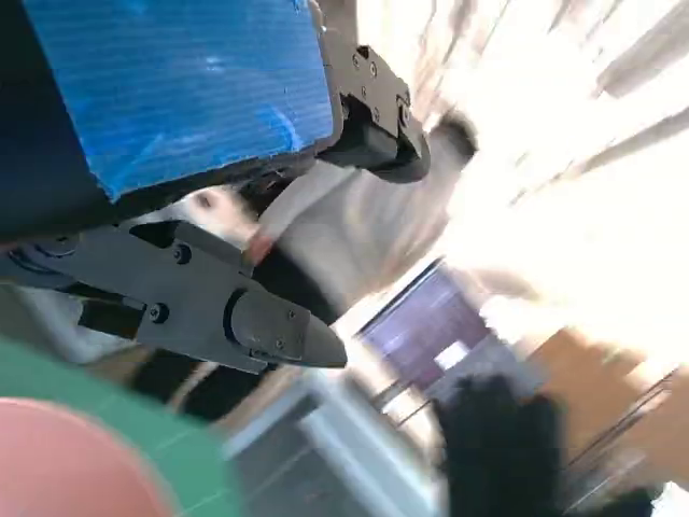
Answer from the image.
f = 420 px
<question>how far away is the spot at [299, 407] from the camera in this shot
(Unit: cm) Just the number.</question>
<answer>115.4</answer>
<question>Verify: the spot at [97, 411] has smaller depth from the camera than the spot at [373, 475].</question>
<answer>Yes</answer>
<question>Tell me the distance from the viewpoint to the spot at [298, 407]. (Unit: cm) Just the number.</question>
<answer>115.4</answer>
